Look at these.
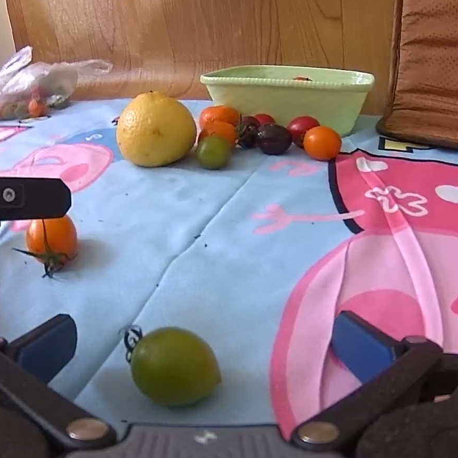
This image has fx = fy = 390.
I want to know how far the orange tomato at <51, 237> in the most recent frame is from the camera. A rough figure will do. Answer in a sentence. The depth of the orange tomato at <51, 237> in the most recent frame is 20 cm.
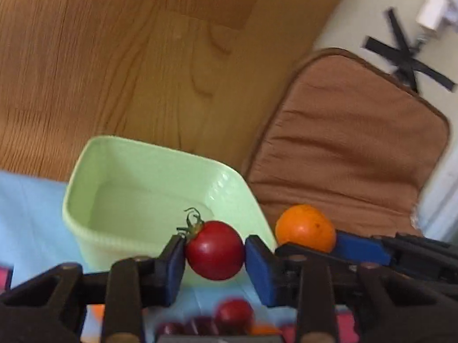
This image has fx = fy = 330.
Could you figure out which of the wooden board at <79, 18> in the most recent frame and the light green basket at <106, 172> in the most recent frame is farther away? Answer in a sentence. Of the wooden board at <79, 18> in the most recent frame and the light green basket at <106, 172> in the most recent frame, the one with the larger depth is the light green basket.
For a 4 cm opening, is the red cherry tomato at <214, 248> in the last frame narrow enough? Yep
